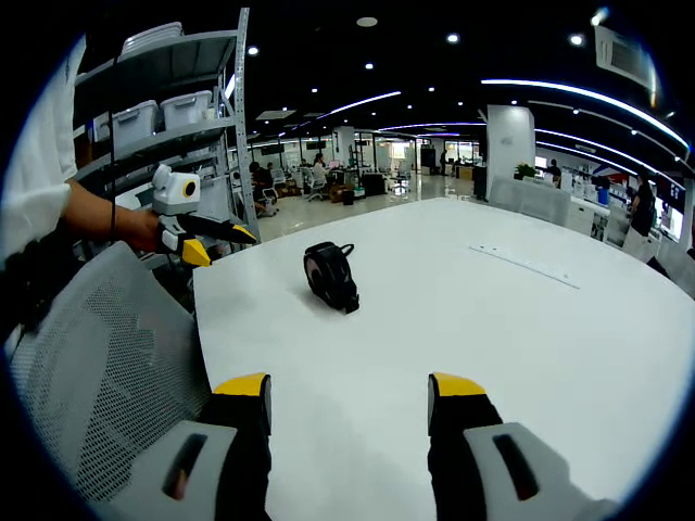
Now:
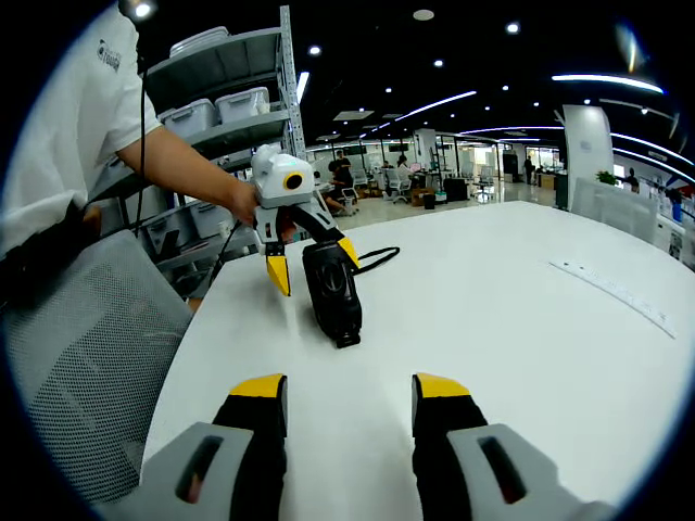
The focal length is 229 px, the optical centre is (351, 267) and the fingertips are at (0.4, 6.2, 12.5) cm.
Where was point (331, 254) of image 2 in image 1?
[334, 254]
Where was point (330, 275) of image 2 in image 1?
[340, 266]
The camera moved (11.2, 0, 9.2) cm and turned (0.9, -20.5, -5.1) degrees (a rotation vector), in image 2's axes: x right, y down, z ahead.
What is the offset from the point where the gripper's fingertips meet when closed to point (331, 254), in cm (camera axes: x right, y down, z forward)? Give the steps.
Match in image 1: (334, 254)
Lens distortion: small
Corrected for the turn = (334, 254) rotated by (-0.9, 20.5, 5.1) degrees = (419, 259)
Shift in x = 419 − 331 = 88 px
Pixels from centre = 419 − 351 = 68 px
Depth = (focal length × move right − pixels from centre × move ahead) ÷ shift = (229 × 11.2 − 68 × 9.2) ÷ 88 = (2564.8 − 625.6) ÷ 88 = 1939.2 ÷ 88 = 22.0 cm
Right of the camera = (x − centre x) × depth ÷ focal length = (331 − 351) × 22.0 ÷ 229 = -1.9 cm
Down from the camera = (y − centre y) × depth ÷ focal length = (254 − 267) × 22.0 ÷ 229 = -1.2 cm
From the fingertips = (right, down, depth) − fingertips = (-1.9, -1.2, 22.0) − (0.4, 6.2, 12.5) = (-2.3, -7.4, 9.5) cm
Would the fingertips close on that exact spot? no
